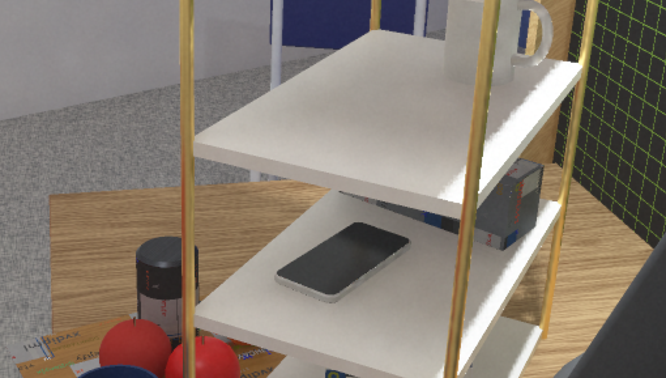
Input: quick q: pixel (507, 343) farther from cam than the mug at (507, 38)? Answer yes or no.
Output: Yes
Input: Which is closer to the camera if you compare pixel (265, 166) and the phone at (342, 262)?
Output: Pixel (265, 166)
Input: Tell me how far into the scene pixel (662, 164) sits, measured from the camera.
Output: About 1.379 m
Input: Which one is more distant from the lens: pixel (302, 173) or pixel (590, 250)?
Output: Pixel (590, 250)
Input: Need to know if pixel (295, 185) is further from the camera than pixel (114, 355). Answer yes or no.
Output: Yes
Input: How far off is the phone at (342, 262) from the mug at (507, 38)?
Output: About 0.262 m
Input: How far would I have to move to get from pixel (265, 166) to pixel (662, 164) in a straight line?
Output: About 0.769 m
